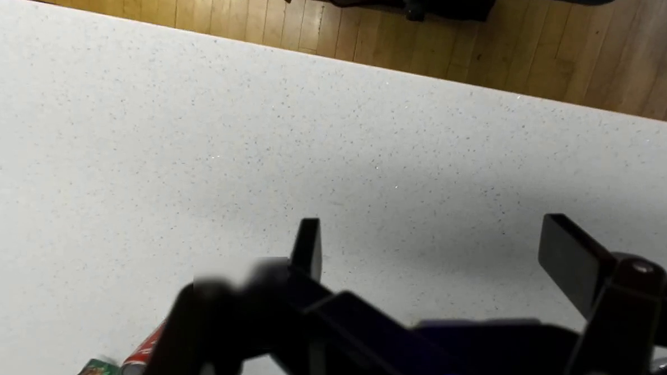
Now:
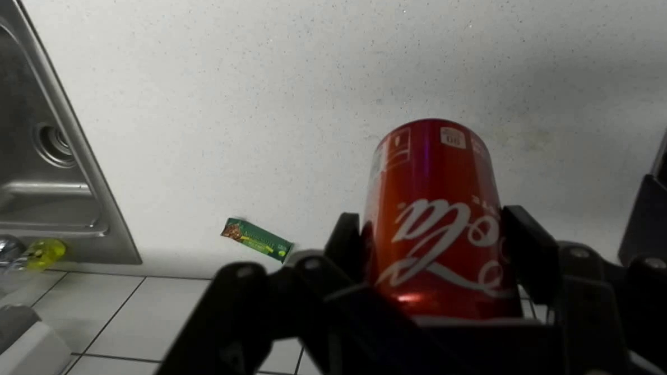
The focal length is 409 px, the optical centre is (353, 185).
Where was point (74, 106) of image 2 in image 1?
out of view
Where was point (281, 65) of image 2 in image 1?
[216, 189]
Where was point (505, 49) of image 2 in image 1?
[482, 237]
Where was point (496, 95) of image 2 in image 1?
[463, 283]
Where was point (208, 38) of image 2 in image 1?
[134, 137]
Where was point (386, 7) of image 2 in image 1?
[357, 158]
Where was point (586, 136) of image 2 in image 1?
hidden
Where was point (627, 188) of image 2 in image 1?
out of view
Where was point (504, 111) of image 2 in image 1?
[469, 304]
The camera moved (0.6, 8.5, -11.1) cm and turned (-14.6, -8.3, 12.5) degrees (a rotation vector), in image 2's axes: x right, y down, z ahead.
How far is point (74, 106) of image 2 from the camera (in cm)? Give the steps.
Same point in image 1: out of view, so can't triangulate
Depth ≈ 70.4 cm
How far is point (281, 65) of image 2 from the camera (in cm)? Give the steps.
Same point in image 1: (216, 189)
Lens distortion: small
With the camera's turn undone = (216, 189) rotated by (14.6, 8.3, -12.5) degrees = (270, 108)
Shift in y = 108 - 65 = 43 px
Pixels from centre = 108 - 185 = -77 px
Depth = (focal length * move down - pixels from centre * move ahead) / shift = (409 * 8.5 - (-77) * (-11.1)) / 43 = (3476.5 - 854.7) / 43 = 2621.8 / 43 = 61.0 cm
